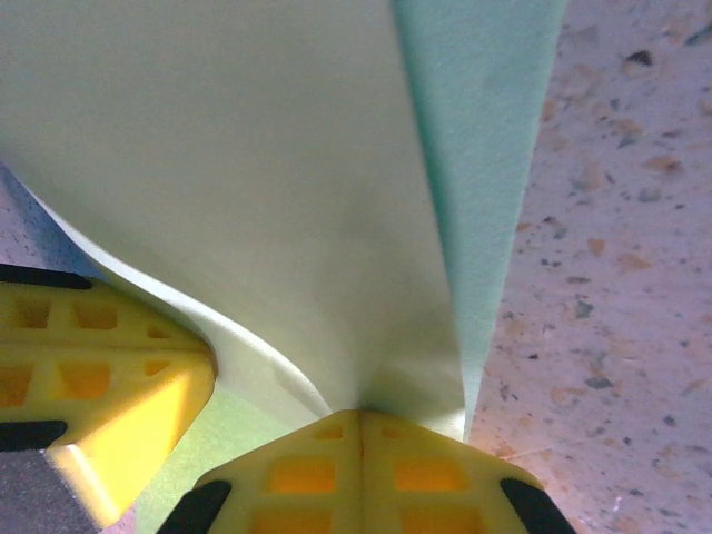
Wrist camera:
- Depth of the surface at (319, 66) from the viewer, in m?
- Roughly 0.064 m.
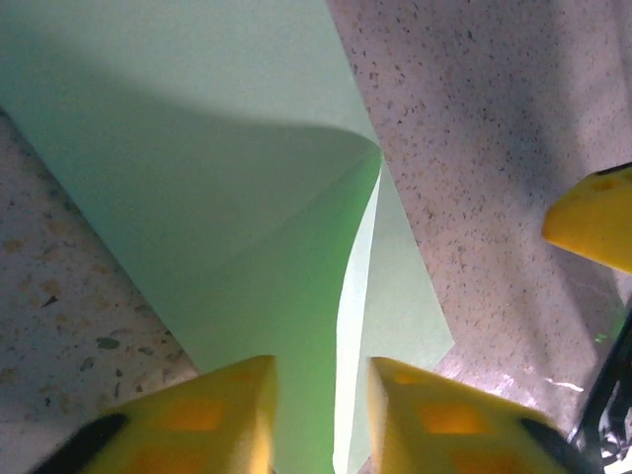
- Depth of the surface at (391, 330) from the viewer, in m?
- Roughly 0.155 m.
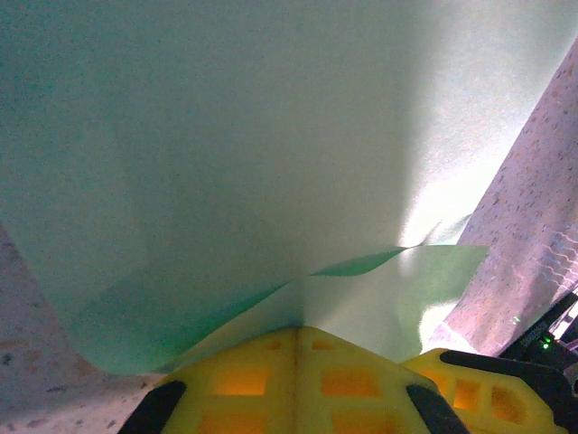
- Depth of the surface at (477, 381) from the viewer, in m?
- Roughly 0.118 m.
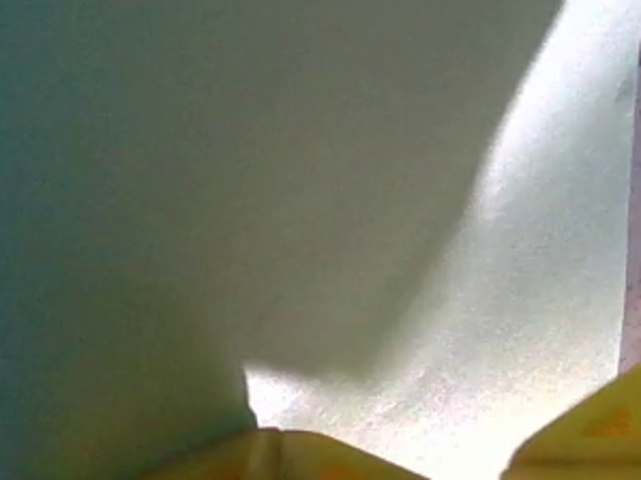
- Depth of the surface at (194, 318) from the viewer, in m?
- Roughly 0.081 m.
